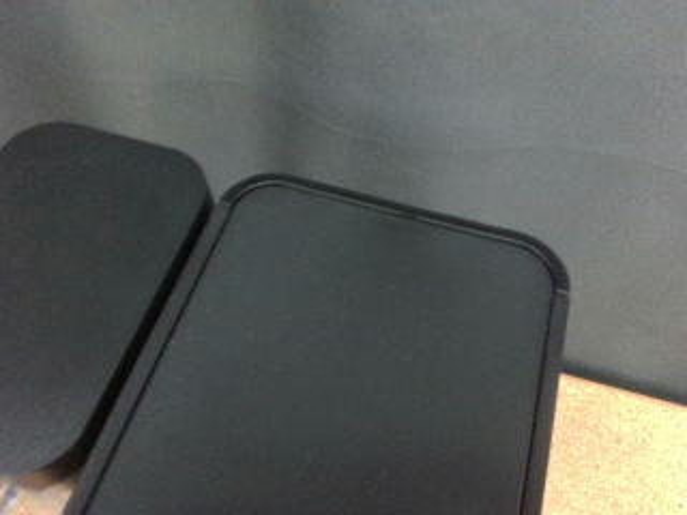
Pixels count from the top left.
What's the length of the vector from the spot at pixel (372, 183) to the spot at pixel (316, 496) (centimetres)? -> 26.6 centimetres
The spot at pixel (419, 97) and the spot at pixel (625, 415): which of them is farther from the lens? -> the spot at pixel (625, 415)
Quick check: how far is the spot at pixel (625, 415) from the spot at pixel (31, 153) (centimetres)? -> 44.6 centimetres
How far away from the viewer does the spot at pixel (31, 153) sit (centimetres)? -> 23.0 centimetres
